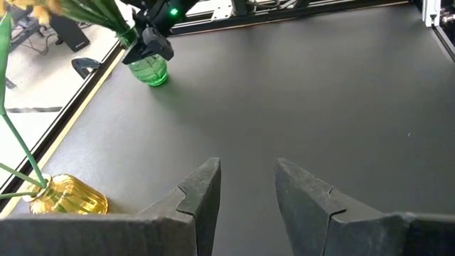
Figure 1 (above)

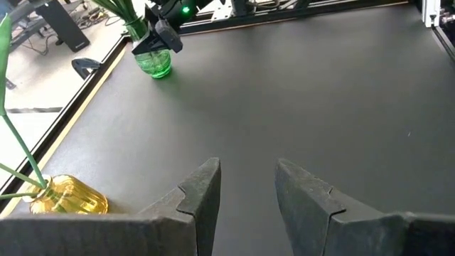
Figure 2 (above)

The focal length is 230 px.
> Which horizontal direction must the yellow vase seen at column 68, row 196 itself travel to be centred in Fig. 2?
right
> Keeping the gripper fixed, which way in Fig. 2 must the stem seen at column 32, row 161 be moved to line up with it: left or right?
right
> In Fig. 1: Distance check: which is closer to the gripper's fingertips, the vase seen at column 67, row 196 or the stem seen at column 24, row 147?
vase
